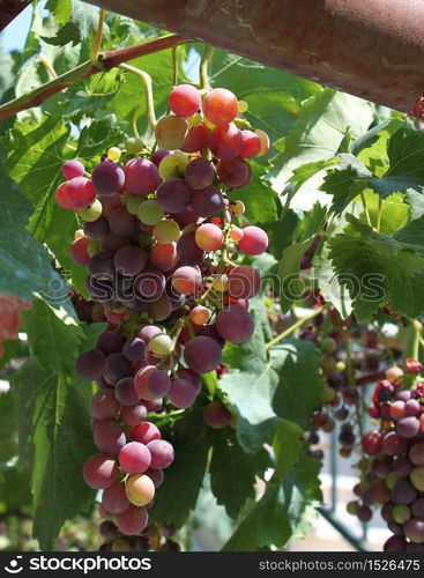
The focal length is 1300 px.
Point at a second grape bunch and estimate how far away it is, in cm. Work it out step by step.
Pixel: (163, 282)
Endpoints: (121, 532), (194, 88)
Size in the image = √((194 − 121)² + (532 − 88)²) = 450 px
True size ≈ 22.3 cm
Distance from the camera = focal length × true size / size in the image = 1300 × 22.3 / 450 = 64.4 cm
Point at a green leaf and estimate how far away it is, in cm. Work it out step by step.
Pixel: (52, 445)
Endpoints: (47, 371), (50, 549)
Size in the image = √((50 − 47)² + (549 − 371)²) = 178 px
True size ≈ 11.3 cm
Distance from the camera = focal length × true size / size in the image = 1300 × 11.3 / 178 = 82.5 cm
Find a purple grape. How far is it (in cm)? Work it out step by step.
Pixel: (202, 354)
Endpoints: (184, 349), (221, 358)
Size in the image = √((221 − 184)² + (358 − 349)²) = 38 px
True size ≈ 1.9 cm
Distance from the camera = focal length × true size / size in the image = 1300 × 1.9 / 38 = 65.0 cm
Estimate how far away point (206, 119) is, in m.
0.637
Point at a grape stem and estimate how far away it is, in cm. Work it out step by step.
Pixel: (148, 97)
Endpoints: (138, 68), (151, 133)
Size in the image = √((151 − 138)² + (133 − 68)²) = 66 px
True size ≈ 3.6 cm
Distance from the camera = focal length × true size / size in the image = 1300 × 3.6 / 66 = 70.9 cm
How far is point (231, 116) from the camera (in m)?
0.631
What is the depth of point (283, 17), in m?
0.524
